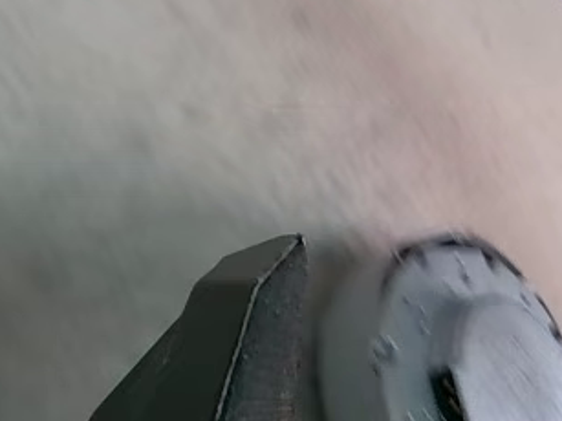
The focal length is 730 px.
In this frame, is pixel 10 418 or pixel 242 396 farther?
pixel 10 418

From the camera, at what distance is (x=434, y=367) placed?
0.561ft

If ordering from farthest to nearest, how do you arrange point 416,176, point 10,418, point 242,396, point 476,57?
point 476,57 > point 416,176 > point 10,418 > point 242,396

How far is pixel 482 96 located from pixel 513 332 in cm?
17.0

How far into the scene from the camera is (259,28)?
242mm

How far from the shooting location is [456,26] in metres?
0.348

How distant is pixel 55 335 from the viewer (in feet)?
0.494

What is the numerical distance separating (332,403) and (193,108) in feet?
0.294

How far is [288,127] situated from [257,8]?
0.048 metres

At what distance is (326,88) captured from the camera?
0.251m

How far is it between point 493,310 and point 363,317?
0.038 meters

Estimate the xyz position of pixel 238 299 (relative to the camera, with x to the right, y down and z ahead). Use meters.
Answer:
(-0.004, 0.010, 0.078)

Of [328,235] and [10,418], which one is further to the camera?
[328,235]

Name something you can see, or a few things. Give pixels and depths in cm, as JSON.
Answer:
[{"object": "lid", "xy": [473, 418], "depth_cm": 16.3}]

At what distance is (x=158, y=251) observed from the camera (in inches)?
6.95

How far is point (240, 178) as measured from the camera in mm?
204

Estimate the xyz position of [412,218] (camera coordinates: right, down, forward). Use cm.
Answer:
(4.6, 0.3, 24.6)

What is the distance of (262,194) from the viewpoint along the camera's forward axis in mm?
206
